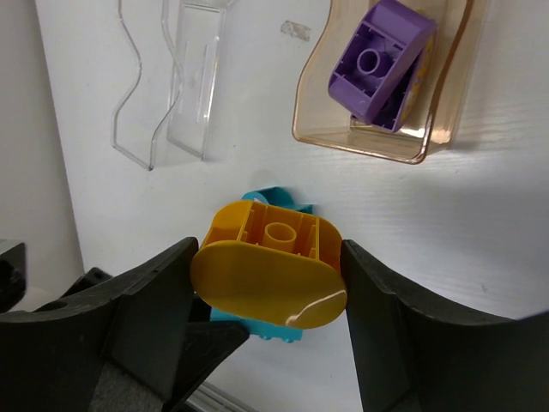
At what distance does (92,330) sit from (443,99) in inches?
8.50

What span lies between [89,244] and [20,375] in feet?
2.11

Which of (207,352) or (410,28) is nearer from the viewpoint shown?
(410,28)

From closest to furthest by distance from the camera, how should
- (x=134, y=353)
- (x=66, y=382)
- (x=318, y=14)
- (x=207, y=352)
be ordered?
(x=66, y=382) < (x=134, y=353) < (x=207, y=352) < (x=318, y=14)

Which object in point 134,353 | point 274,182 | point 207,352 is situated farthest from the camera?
point 274,182

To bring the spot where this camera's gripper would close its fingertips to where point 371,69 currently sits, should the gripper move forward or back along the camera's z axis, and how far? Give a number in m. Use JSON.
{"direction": "forward", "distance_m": 0.040}

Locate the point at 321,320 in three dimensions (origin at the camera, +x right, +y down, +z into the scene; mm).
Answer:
(15, 45, 129)

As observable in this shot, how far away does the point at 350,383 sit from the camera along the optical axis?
0.951 feet

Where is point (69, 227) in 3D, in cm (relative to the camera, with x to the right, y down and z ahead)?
(-41.8, 4.8, 65.6)

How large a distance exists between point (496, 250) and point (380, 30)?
0.14 metres

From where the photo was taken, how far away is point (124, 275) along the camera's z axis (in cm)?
10.0

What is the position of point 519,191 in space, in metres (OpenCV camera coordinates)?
(0.136, -0.007, 0.190)

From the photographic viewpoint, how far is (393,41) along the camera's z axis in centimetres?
17.2

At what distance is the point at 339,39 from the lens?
0.21 m

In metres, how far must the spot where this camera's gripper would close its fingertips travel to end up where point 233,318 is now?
0.10

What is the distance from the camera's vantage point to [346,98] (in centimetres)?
19.8

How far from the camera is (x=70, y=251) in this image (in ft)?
2.16

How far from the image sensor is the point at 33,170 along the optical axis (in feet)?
1.99

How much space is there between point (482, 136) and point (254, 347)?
0.30m

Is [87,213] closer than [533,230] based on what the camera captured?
No

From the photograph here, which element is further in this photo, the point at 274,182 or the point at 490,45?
the point at 274,182

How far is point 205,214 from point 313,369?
19.5 cm

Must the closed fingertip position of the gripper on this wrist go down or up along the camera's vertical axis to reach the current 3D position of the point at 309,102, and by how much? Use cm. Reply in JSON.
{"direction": "up", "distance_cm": 7.9}

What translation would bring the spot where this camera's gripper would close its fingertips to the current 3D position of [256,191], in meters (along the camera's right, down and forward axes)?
(-0.016, -0.029, 0.132)

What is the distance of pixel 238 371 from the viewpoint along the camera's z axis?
390mm

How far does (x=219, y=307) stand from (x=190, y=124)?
279 mm

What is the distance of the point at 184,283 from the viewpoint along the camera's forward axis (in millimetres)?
127
